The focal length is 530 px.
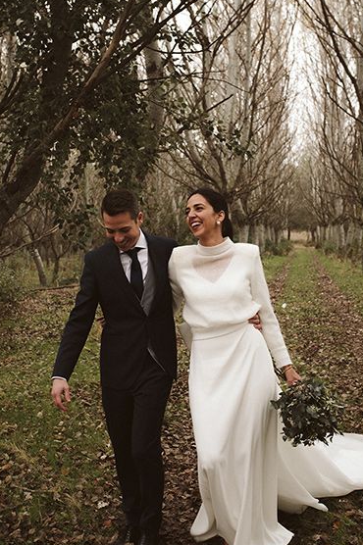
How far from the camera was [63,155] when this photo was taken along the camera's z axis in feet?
16.5

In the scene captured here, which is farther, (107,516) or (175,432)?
(175,432)

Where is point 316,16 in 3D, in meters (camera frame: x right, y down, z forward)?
(1.85, -3.51, 7.22)

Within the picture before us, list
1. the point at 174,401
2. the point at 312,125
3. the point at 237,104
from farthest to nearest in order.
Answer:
1. the point at 312,125
2. the point at 237,104
3. the point at 174,401

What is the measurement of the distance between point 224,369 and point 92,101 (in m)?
3.06

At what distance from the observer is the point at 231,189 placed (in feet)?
45.9

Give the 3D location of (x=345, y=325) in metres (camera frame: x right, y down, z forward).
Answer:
(3.44, 1.12, 11.18)

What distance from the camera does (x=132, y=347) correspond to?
12.0ft

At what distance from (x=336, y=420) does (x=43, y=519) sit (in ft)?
8.03

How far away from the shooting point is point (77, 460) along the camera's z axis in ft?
17.1

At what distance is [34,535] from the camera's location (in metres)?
4.10

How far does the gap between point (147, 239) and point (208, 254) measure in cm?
46

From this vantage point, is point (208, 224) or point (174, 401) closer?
point (208, 224)

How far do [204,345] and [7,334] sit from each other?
308 inches

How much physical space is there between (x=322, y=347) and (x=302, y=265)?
72.7 feet

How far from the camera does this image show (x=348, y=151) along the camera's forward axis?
25224mm

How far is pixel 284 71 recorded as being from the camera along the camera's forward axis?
15303 millimetres

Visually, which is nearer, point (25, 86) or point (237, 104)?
point (25, 86)

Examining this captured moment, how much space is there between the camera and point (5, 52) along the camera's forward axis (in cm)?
1433

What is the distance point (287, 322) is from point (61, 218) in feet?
23.9

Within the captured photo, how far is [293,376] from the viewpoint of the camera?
3853 millimetres

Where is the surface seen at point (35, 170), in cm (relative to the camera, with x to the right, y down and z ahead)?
(-145, -102, 530)

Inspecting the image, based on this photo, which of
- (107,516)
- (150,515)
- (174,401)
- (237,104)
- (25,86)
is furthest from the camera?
(237,104)
